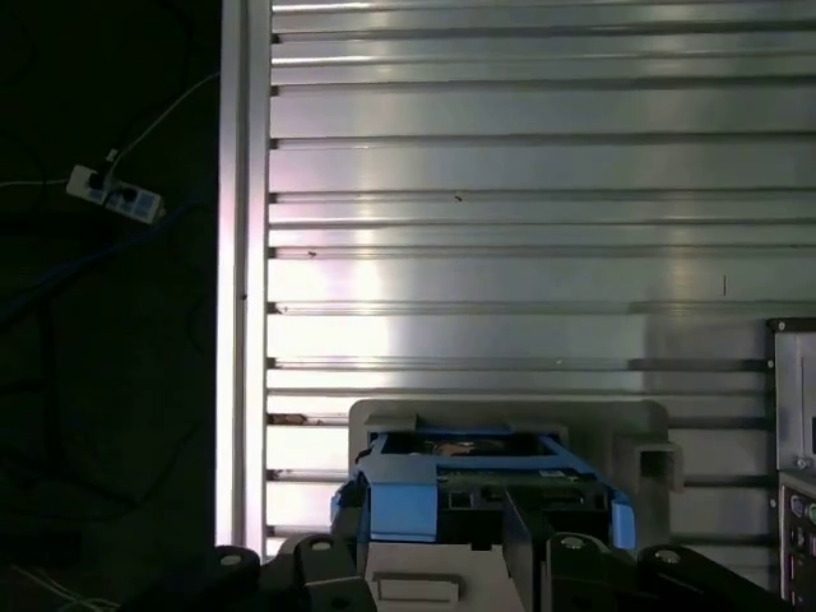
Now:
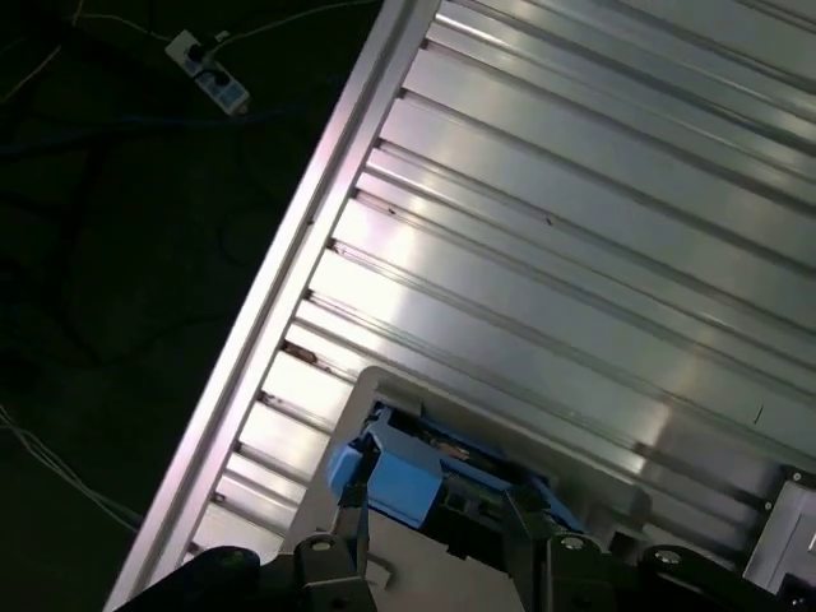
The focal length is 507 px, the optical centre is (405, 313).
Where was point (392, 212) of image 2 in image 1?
[313, 254]
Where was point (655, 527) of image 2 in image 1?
[679, 429]
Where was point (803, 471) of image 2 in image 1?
[786, 318]
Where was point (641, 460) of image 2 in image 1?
[641, 375]
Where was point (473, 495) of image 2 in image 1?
[476, 485]
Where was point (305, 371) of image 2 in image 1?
[300, 433]
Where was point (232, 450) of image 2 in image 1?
[266, 536]
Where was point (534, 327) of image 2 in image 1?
[488, 298]
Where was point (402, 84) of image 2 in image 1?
[270, 136]
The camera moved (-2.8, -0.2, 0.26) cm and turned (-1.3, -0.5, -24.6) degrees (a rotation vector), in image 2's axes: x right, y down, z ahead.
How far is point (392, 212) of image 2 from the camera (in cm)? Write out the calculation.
Match in image 1: (313, 254)
Lens distortion: small
Corrected for the turn = (313, 254) rotated by (1.3, 0.5, 24.6) degrees = (353, 211)
Disparity in x = 353 - 392 = -39 px
Pixels from centre = 353 - 405 = -52 px
Depth = (focal length · move right - pixels from centre · move ahead) / disparity = (507 · (-2.8) - (-52) · 0.26) / (-39) = (-1419.6 - (-13.52)) / (-39) = -1406.08 / (-39) = 36.1 cm
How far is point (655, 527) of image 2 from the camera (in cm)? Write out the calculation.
Match in image 1: (679, 429)
Lens distortion: small
Corrected for the turn = (679, 429) rotated by (1.3, 0.5, 24.6) degrees = (612, 522)
Disparity in x = 612 - 655 = -43 px
Pixels from centre = 612 - 405 = 207 px
Depth = (focal length · move right - pixels from centre · move ahead) / disparity = (507 · (-2.8) - 207 · 0.26) / (-43) = (-1419.6 - 53.82) / (-43) = -1473.42 / (-43) = 34.3 cm
